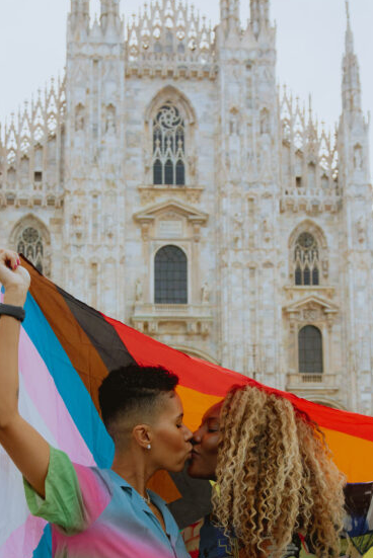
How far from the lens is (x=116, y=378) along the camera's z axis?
2.47 m

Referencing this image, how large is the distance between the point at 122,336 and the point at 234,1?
35.6 metres

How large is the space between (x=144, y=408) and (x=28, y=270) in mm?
759

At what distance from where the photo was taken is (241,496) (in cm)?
216

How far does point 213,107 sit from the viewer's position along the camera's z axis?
3686cm

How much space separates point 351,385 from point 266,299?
4.86 m

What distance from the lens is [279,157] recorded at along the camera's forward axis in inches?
1435

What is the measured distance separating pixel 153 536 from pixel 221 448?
30 cm

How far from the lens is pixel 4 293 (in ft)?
8.26

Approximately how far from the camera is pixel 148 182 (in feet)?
119

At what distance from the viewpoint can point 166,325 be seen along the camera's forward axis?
3488 centimetres

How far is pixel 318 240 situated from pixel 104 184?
9.21 metres

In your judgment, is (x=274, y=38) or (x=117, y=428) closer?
(x=117, y=428)

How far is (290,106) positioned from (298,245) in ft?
20.3

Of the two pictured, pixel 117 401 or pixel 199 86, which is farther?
pixel 199 86

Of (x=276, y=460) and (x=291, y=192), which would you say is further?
(x=291, y=192)

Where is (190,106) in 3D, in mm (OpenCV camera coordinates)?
(155, -7181, 36909)

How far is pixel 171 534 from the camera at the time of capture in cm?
229

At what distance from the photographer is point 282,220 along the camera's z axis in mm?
36306

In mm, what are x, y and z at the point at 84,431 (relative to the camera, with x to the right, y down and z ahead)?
(-382, 573, 3209)

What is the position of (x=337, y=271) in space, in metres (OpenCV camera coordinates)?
(6.26, -0.29, 35.97)
